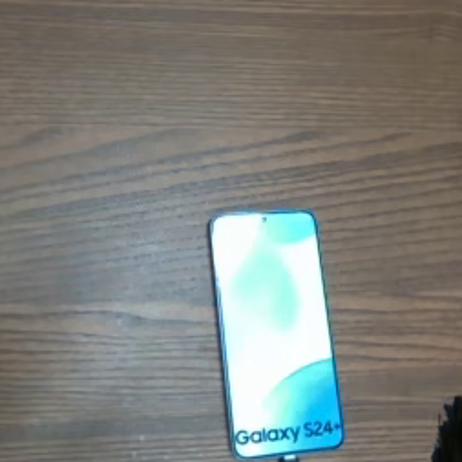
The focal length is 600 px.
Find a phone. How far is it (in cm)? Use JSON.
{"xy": [283, 406], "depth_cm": 38.0}
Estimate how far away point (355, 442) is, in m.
0.39
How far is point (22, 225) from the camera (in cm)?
38.4
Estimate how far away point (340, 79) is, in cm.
44.6
